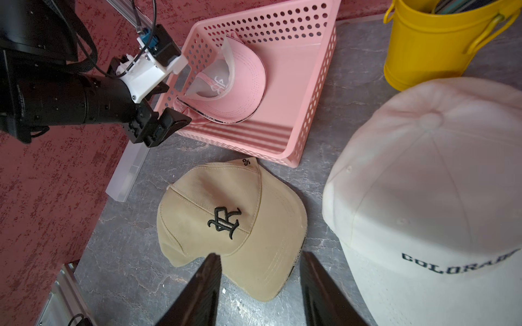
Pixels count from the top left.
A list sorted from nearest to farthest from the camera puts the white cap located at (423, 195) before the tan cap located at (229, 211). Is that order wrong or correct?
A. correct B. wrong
A

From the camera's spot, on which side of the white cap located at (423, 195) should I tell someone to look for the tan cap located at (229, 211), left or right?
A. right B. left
B

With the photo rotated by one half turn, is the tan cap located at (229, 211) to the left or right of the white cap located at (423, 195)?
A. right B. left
A

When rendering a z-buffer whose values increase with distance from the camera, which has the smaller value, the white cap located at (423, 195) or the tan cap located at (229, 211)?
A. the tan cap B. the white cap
B

